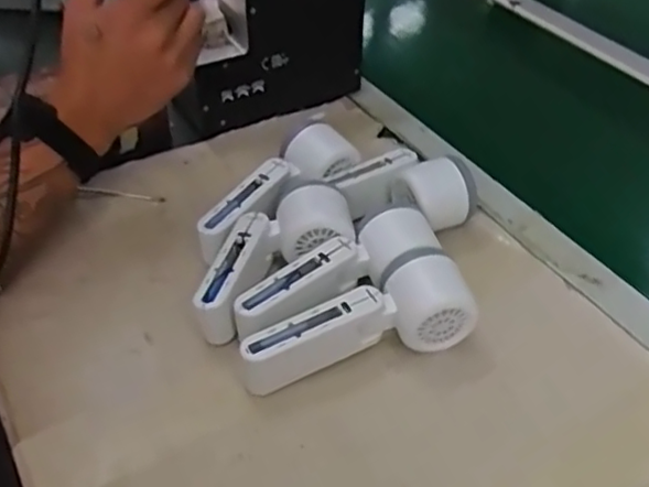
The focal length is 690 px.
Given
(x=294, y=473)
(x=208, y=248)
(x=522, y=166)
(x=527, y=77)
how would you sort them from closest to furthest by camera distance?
(x=294, y=473), (x=208, y=248), (x=527, y=77), (x=522, y=166)

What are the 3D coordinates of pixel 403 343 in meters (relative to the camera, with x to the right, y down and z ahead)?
(0.056, 0.070, 0.483)

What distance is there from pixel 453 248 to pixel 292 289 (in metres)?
0.155

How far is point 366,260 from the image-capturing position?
1.677ft

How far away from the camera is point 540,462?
0.429 metres

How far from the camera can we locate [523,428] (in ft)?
1.461

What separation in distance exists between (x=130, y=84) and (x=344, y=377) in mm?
272

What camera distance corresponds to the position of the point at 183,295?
0.517 metres

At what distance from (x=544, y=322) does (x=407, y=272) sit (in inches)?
4.51

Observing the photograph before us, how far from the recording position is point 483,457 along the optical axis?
431mm

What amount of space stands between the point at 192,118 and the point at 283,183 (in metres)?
0.137

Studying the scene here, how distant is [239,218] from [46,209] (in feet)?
0.460

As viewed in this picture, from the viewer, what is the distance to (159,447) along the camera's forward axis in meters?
0.422

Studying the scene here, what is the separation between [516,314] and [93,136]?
13.75 inches

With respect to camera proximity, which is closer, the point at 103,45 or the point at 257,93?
the point at 103,45

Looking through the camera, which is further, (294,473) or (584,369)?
(584,369)

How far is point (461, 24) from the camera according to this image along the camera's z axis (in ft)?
6.206

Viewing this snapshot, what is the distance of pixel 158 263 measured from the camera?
54.5cm

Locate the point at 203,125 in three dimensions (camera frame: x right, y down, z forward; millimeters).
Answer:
(-113, -110, 643)

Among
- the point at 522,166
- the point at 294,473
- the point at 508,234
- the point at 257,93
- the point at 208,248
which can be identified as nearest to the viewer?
the point at 294,473

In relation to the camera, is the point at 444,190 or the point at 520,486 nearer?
the point at 520,486

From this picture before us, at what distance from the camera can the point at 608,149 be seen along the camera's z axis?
2.015 metres

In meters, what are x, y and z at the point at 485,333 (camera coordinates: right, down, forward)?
(0.116, 0.065, 0.493)
